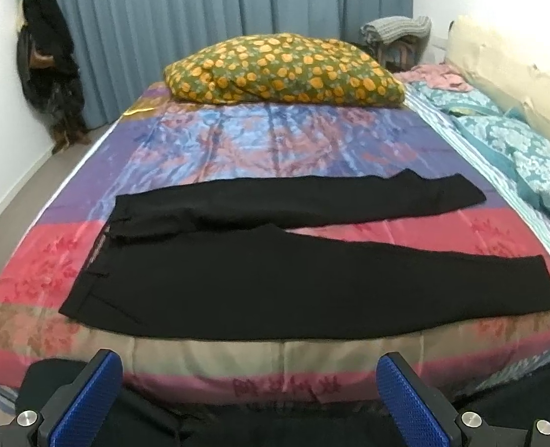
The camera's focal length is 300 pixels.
Work out which of pixel (260, 79) and pixel (481, 386) is closer to the camera.
I'd say pixel (481, 386).

Estimate depth: pixel (209, 102).
Approximately 116.4cm.

Camera-to-pixel (154, 253) range?
About 47.5cm from the camera.

depth of pixel (347, 191)
It's 61.9cm away.

For this image, is the camera closer to pixel (458, 43) or not, when compared with pixel (198, 232)? Reply YES or NO.
NO

What is the true 3D distance from pixel (347, 191) to pixel (209, 102)?
Close to 80.6cm.

If you measured straight from pixel (154, 253) to pixel (481, 386) with a ruler, what would you get?
Around 58.1cm, point to point.

